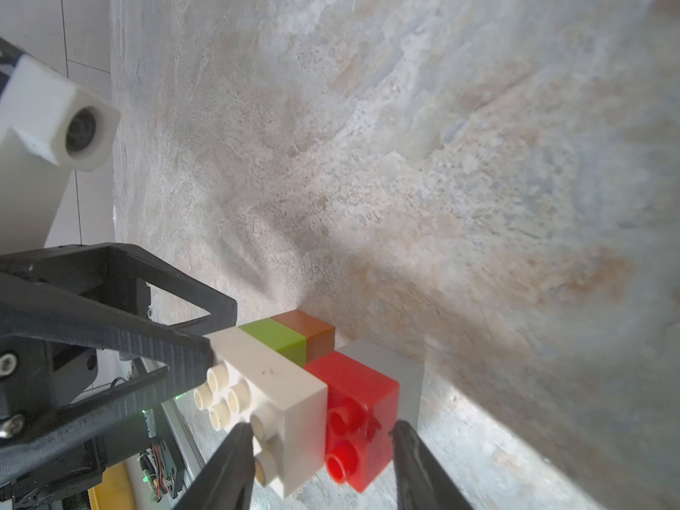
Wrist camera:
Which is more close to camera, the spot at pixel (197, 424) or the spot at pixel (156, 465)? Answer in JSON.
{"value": "spot at pixel (197, 424)"}
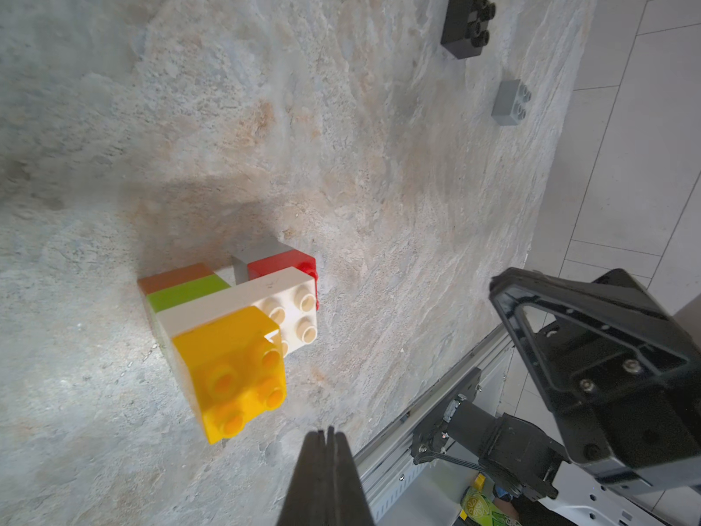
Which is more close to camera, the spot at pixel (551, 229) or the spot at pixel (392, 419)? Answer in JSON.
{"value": "spot at pixel (392, 419)"}
